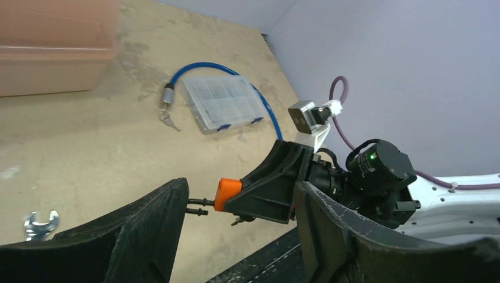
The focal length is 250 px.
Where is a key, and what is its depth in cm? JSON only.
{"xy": [165, 119], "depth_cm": 52.4}
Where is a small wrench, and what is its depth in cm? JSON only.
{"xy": [39, 230], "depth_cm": 32.0}
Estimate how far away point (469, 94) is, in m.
0.62
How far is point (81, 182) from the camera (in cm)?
37.9
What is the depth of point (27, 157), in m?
0.35
